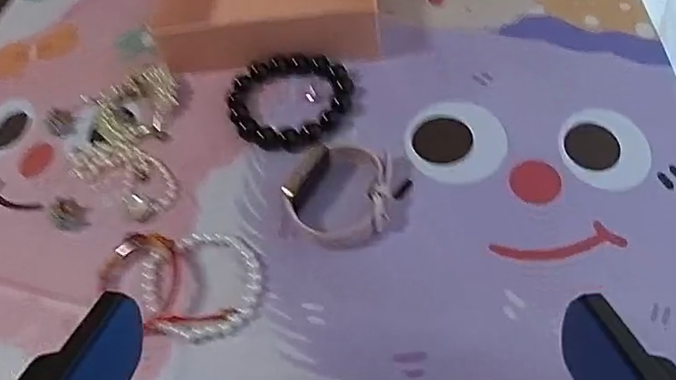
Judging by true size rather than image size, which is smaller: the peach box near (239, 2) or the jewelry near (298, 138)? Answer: the jewelry
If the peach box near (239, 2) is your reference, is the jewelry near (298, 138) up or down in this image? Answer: down
